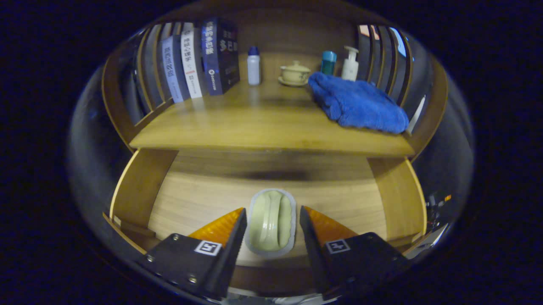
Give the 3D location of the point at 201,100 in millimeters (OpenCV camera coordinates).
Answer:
(-167, -153, 261)

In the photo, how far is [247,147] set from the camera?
0.510ft

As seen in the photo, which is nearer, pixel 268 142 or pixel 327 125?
pixel 268 142

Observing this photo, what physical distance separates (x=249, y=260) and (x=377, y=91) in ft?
1.44

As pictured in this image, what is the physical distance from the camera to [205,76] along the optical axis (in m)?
0.22

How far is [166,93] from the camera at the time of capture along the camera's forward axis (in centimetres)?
22.2

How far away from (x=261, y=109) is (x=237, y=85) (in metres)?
0.19

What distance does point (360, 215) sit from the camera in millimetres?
208

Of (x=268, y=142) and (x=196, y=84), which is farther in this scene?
(x=196, y=84)

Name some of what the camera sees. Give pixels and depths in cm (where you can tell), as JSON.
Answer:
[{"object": "grey tray", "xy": [272, 223], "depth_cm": 16.2}, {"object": "countertop", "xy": [254, 127], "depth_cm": 18.0}, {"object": "saucer", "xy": [293, 84], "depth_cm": 29.5}, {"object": "folded blue towel", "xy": [359, 106], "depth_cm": 15.4}, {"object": "teal container", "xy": [328, 62], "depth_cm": 24.7}, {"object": "blue cap", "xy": [253, 51]}]

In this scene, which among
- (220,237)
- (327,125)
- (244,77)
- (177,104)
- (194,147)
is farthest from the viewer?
(244,77)

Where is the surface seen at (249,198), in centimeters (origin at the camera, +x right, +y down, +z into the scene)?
(-4.5, 8.3, 24.0)

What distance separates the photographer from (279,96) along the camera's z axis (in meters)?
0.26

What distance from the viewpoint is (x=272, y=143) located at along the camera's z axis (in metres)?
0.16

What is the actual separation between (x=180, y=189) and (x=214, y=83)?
0.28 m

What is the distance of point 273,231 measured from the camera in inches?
6.11

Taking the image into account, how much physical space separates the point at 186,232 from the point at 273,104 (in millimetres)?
313

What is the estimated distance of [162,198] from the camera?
222 millimetres
